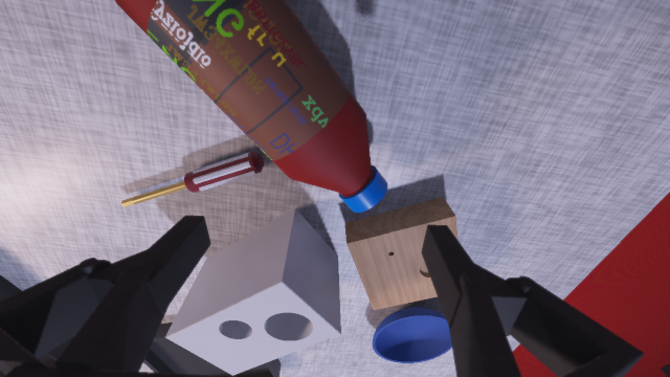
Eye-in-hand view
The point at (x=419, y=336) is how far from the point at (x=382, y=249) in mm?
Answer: 169
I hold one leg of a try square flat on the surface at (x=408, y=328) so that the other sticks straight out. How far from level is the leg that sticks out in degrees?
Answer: 90
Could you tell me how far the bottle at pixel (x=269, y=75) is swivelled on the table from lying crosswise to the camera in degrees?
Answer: 52
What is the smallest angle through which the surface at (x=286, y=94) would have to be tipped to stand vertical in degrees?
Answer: 74
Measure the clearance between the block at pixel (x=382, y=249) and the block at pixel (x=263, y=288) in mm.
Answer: 17
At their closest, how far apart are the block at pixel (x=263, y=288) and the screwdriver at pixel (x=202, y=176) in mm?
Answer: 43
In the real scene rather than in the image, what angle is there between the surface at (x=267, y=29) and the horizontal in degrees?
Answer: 39
